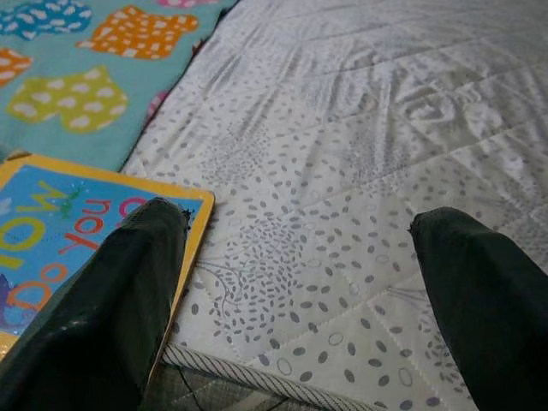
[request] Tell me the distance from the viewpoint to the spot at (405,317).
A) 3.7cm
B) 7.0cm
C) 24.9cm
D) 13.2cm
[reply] C) 24.9cm
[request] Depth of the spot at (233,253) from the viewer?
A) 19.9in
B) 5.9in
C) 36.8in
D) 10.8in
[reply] D) 10.8in
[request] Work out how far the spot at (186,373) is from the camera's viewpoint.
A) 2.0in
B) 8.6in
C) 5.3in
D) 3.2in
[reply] B) 8.6in
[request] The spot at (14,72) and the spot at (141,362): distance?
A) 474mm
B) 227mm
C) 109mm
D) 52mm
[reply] A) 474mm
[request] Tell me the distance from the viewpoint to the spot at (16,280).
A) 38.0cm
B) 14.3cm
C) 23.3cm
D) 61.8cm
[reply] C) 23.3cm
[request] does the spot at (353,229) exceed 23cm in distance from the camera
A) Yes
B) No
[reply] A) Yes
